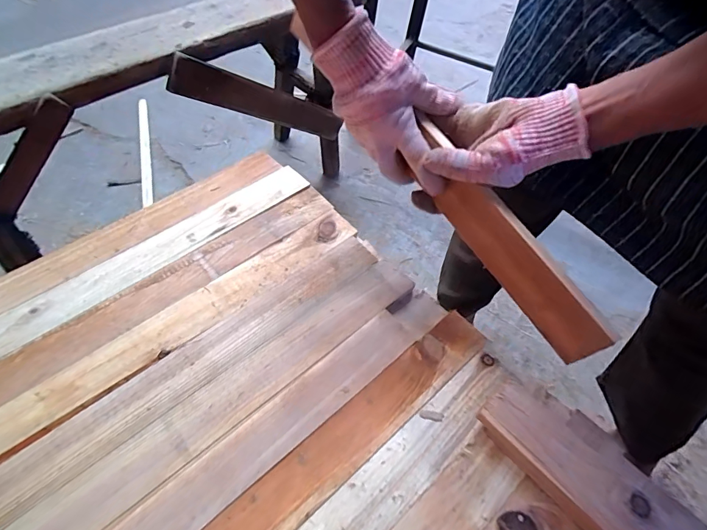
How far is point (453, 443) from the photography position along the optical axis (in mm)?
415

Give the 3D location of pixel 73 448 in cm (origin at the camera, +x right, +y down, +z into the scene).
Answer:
(-25.8, 16.9, 36.0)

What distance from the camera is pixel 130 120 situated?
122.6 cm

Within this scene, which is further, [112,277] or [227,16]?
[227,16]

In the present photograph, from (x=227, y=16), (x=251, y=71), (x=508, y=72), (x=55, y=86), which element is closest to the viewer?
(x=508, y=72)

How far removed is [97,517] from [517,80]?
61.8cm

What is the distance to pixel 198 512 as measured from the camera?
0.35 m

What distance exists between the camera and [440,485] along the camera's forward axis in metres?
0.39

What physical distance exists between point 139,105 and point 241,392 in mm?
1189

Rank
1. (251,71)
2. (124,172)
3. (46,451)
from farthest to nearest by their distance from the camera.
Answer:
(251,71)
(124,172)
(46,451)

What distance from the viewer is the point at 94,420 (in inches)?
14.78

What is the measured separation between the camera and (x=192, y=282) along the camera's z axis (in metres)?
0.48

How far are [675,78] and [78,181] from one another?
3.972ft

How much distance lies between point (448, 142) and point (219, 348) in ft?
1.06

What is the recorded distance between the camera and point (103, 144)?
1172 mm

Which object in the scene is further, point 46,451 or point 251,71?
point 251,71

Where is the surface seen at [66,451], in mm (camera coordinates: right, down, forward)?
(-262, 170, 357)

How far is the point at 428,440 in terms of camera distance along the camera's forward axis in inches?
16.28

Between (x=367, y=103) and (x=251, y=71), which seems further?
(x=251, y=71)

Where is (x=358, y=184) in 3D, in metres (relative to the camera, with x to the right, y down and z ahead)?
(0.010, -0.226, 1.184)

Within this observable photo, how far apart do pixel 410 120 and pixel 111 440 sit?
41.8 cm

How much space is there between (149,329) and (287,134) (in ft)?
3.15

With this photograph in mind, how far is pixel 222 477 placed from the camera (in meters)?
0.36
